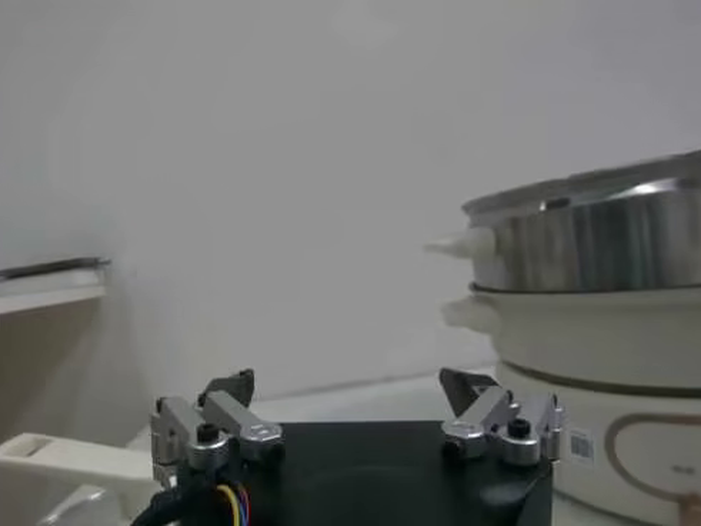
Work out how far the spot at (x=653, y=375) is from the camera's viewpoint.
Answer:
28.0cm
depth of the spot at (x=194, y=186)
Answer:
73.4cm
the depth at the spot at (x=461, y=26)?
Answer:
70.7cm
Give the depth of the spot at (x=241, y=212) relative to the camera.
Answer:
73.1cm
Quick one: depth of the spot at (x=301, y=242)?
Answer:
72.7cm
Estimate the distance between the camera and the spot at (x=33, y=325).
Answer:
75.7cm
What's the 3D distance the spot at (x=33, y=325) to the spot at (x=241, y=212)?
Answer:
41.0cm
